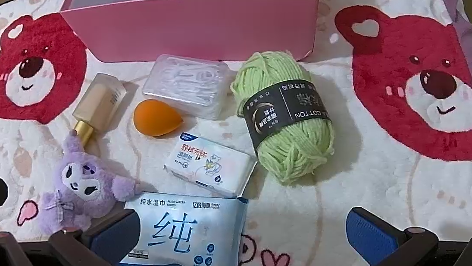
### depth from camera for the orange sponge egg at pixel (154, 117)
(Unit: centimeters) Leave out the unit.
32.3

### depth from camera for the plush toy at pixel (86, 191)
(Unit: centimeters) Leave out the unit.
29.1

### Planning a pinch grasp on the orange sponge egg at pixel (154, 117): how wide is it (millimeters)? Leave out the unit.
48

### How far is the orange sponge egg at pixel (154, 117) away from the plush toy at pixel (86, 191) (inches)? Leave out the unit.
4.0

